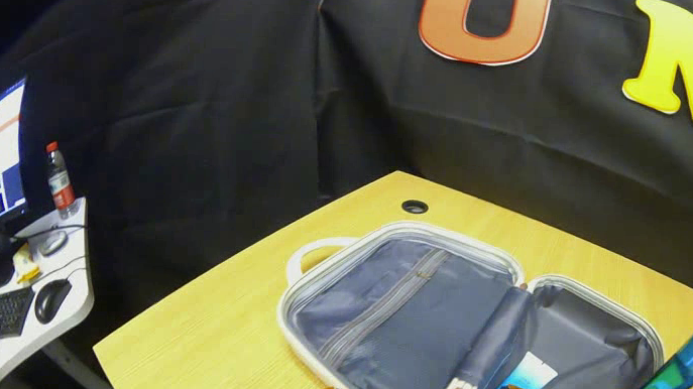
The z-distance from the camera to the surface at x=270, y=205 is 89.3 cm.
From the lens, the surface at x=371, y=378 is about 23.4 cm away.
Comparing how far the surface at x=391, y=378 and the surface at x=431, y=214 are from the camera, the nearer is the surface at x=391, y=378.
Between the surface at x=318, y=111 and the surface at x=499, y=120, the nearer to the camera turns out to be the surface at x=499, y=120.
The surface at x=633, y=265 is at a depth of 41.1 cm.
